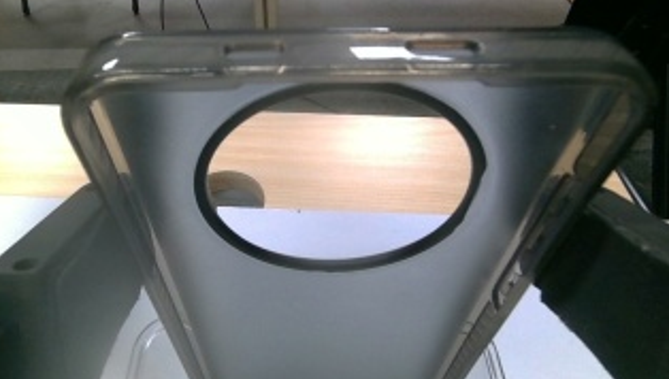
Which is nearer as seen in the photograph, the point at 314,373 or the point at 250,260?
the point at 250,260

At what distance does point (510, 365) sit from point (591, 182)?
164 millimetres

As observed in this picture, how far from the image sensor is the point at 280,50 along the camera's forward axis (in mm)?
51

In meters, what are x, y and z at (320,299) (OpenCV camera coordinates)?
(-0.003, 0.023, 0.097)

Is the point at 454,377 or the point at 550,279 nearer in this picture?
the point at 550,279

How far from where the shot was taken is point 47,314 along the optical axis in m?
0.06

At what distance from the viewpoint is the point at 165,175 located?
63mm

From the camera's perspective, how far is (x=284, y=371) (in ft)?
0.47

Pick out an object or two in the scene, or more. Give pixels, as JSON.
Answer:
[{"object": "clear phone case", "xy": [354, 262]}]

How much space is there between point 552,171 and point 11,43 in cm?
192.9

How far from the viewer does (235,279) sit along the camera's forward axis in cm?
9.0

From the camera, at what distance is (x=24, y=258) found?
0.06 m

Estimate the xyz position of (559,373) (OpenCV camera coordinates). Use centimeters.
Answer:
(9.3, 7.7, 20.6)

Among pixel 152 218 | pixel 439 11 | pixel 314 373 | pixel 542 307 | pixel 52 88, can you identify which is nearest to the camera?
pixel 152 218

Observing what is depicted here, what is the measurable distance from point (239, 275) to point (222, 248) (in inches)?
0.40

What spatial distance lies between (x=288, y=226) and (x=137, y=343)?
90mm

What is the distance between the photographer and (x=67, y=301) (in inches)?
2.49

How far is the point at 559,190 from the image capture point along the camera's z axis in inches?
2.72
